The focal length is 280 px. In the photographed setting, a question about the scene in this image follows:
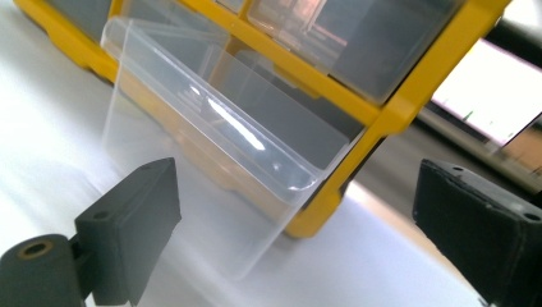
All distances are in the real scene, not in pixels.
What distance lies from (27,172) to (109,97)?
115mm

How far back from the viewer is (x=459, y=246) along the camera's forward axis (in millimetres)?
77

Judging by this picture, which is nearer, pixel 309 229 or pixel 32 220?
pixel 32 220

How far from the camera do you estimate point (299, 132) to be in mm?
205

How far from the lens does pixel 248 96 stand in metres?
0.216

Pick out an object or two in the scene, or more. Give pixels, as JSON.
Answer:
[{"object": "clear plastic drawer", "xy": [211, 146]}]

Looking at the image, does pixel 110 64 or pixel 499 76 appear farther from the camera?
pixel 499 76

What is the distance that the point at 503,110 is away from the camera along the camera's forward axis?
1511 mm

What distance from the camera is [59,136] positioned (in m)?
0.188

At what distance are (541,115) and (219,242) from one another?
6.430 ft

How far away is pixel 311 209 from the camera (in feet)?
0.661

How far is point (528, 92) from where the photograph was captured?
1448 mm

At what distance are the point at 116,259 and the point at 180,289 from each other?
0.098 meters

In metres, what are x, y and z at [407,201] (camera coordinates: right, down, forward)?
(0.691, 0.245, 1.400)

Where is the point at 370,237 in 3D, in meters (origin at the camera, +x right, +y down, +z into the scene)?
(0.102, 0.086, 0.283)

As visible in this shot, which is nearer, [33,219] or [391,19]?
[33,219]

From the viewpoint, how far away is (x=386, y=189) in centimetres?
143.0

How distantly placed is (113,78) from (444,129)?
1352 millimetres
